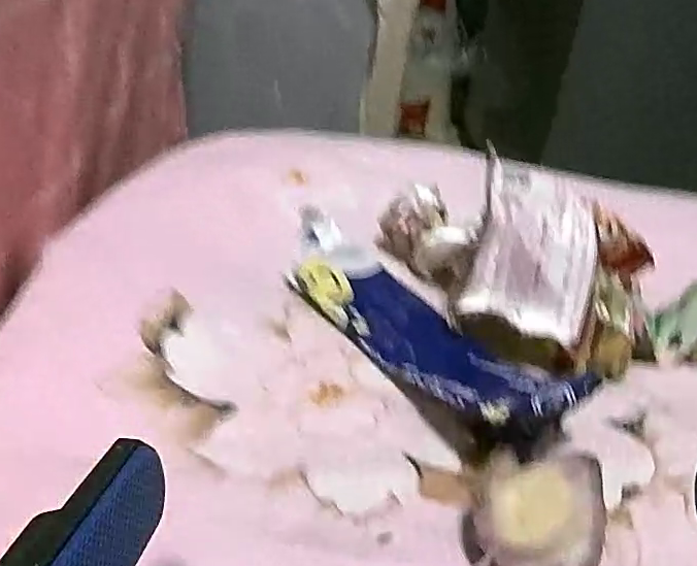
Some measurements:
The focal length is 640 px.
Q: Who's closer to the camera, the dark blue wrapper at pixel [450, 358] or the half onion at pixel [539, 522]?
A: the half onion
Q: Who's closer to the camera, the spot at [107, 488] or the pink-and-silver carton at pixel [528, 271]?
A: the spot at [107, 488]
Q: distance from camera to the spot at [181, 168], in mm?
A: 327 millimetres
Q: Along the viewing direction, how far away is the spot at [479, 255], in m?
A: 0.222 metres
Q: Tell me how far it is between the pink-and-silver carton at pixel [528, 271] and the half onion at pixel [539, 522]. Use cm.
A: 9.5 centimetres
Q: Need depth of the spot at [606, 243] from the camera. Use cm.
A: 25.2 centimetres
